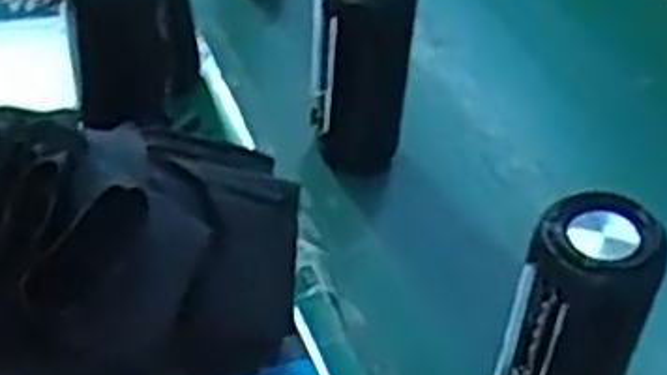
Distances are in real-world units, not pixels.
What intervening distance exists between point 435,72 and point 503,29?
140 mm

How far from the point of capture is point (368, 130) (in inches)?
29.44

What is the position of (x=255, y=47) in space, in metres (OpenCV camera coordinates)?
(-0.067, -0.120, 0.941)

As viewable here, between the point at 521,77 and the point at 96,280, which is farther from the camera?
the point at 521,77

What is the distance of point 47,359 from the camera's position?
17.98 inches

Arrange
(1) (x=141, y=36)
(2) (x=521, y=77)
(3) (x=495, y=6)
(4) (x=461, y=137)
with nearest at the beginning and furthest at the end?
(1) (x=141, y=36) < (4) (x=461, y=137) < (2) (x=521, y=77) < (3) (x=495, y=6)

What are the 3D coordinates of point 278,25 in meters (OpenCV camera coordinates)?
(-0.048, -0.140, 0.944)

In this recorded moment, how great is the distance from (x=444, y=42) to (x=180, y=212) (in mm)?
482

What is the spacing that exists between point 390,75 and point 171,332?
0.307 meters

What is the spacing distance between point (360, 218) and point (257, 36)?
0.270m

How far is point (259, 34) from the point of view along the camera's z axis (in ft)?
3.084

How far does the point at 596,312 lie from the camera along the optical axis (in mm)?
510

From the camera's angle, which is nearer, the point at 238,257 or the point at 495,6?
the point at 238,257

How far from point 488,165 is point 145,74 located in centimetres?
28.5

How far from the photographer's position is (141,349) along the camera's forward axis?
474 mm

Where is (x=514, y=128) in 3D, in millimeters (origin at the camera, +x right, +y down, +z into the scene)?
(140, -46, 847)

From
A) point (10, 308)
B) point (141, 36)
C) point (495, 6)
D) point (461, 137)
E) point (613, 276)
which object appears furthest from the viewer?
point (495, 6)

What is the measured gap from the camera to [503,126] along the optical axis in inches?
33.14

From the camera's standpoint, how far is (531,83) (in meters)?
0.895

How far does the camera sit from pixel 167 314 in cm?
46.7

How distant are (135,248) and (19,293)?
0.163ft

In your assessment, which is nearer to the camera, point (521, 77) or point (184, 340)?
point (184, 340)

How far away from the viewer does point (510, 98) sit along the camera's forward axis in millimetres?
870
